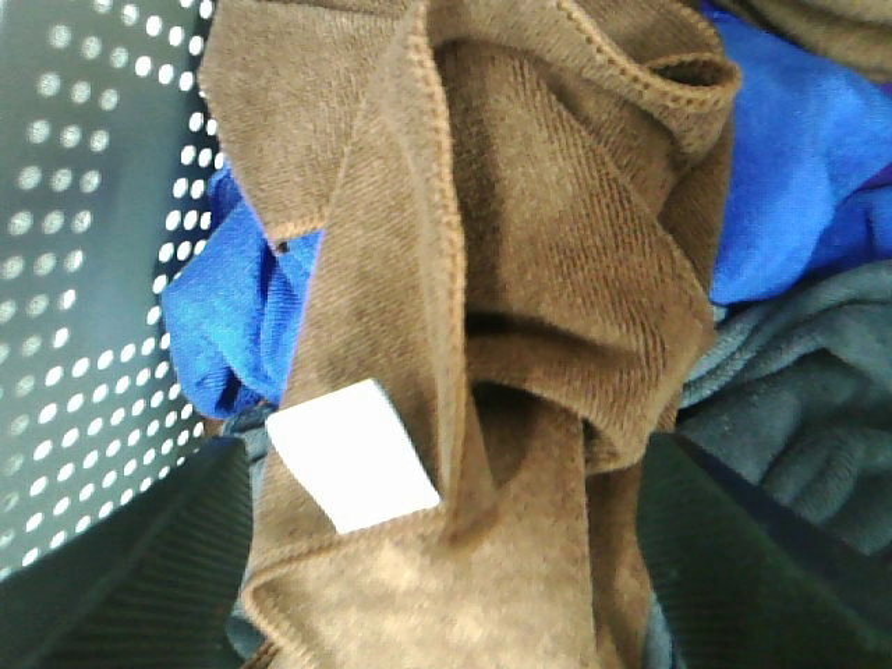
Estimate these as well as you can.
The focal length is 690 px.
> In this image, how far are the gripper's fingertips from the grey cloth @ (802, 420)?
From the fingertips, the distance to the grey cloth @ (802, 420) comes to 12.3 centimeters.
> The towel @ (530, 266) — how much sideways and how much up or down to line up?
To point right at the towel @ (530, 266), I need to shift 2.0 centimeters right and 2.7 centimeters up.
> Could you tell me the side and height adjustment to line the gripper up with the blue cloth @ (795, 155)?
In the plane normal to the approach direction, the tool must move to align with the blue cloth @ (795, 155) by 9.5 centimeters right and 4.4 centimeters up.
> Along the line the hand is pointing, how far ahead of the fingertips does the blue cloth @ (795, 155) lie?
Measured along the approach axis, the fingertips are short of the blue cloth @ (795, 155) by 8.4 centimeters.
